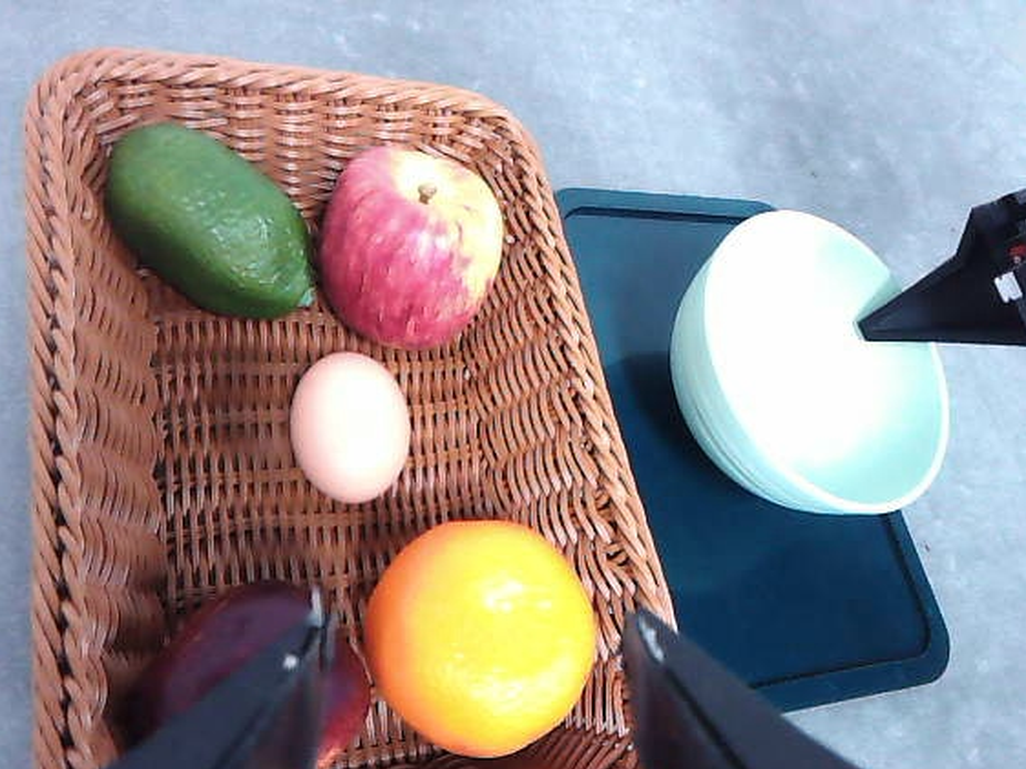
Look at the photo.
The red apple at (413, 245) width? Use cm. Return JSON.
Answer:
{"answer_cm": 6.8}
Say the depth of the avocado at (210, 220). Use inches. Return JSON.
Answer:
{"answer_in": 11.7}
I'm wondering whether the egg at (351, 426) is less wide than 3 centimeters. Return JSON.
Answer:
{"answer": false}
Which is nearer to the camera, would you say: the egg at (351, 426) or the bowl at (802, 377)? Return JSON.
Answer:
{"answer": "egg"}
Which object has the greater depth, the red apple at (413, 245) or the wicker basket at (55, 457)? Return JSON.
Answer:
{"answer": "red apple"}
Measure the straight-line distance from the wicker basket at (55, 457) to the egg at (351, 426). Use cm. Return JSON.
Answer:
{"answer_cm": 9.4}
